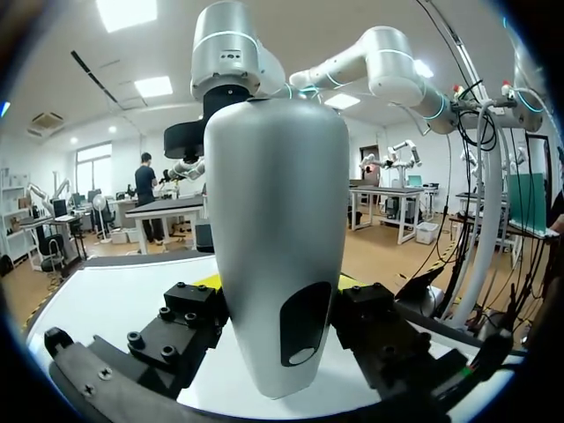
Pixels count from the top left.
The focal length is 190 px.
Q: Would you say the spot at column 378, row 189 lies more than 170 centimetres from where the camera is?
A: yep
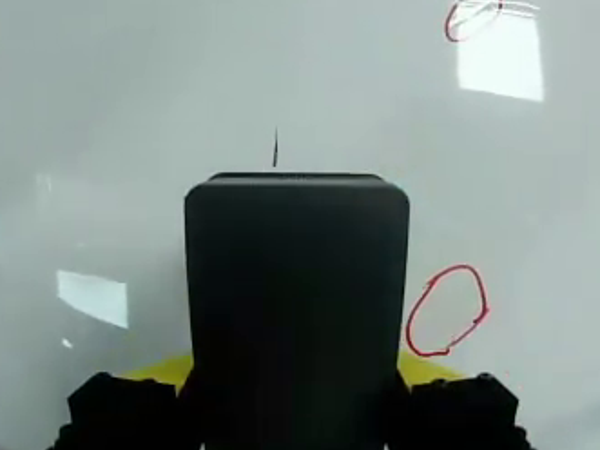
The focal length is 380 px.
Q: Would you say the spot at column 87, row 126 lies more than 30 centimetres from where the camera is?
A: nope
